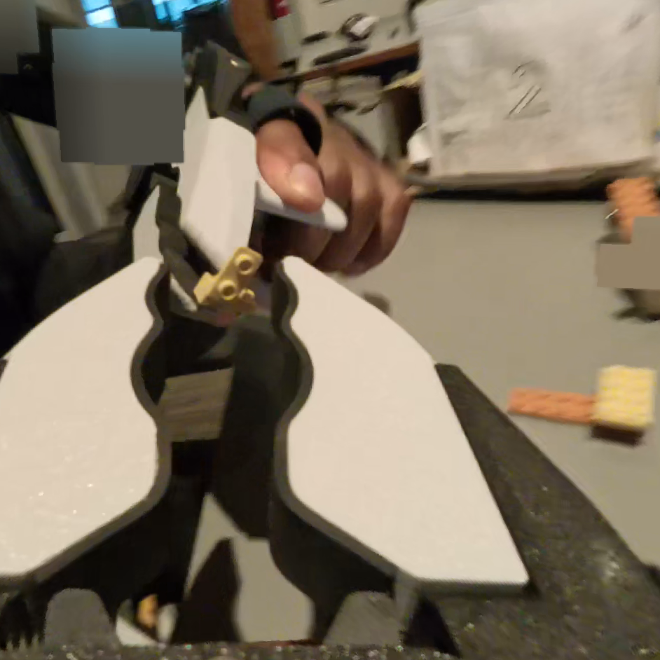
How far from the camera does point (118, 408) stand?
0.081 meters

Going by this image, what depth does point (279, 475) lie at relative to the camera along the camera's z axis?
0.076 m

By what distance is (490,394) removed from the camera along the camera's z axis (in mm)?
276

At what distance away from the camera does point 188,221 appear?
6.05 inches

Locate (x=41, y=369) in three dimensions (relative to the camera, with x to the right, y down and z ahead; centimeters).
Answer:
(-4.7, 0.6, 8.4)

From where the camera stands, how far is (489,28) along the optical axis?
460mm

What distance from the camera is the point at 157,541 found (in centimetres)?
7.4

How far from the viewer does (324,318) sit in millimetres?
106

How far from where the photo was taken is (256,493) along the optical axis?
24.3 cm

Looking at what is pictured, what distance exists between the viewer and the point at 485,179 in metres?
0.457
